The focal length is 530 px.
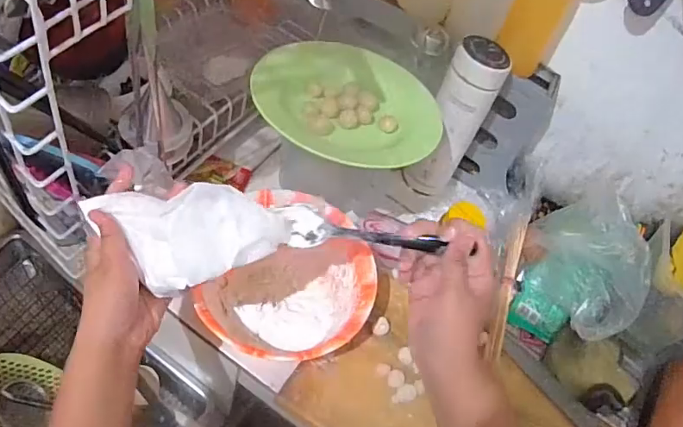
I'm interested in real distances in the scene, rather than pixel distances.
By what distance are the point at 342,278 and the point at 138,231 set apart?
245 millimetres

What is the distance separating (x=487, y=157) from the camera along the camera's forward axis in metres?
0.697

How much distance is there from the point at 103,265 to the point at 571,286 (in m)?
0.507

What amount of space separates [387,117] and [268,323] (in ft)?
0.803

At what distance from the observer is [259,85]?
1.689ft

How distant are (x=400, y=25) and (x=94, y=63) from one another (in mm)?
369

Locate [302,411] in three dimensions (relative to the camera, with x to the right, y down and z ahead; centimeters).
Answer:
(-3.3, 19.2, 49.2)

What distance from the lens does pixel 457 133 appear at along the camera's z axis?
0.616m

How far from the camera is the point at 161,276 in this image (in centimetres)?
37.8

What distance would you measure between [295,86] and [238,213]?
0.199m

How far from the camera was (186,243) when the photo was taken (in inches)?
15.16

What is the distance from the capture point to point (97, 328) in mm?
361

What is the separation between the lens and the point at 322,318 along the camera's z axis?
0.547 meters

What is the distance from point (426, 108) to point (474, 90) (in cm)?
6.2

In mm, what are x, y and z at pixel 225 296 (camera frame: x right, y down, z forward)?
(-121, 86, 540)

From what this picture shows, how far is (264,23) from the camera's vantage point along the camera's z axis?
72.7 cm

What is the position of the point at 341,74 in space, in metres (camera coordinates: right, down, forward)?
(0.003, -0.156, 0.584)

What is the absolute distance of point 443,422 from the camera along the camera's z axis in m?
0.387
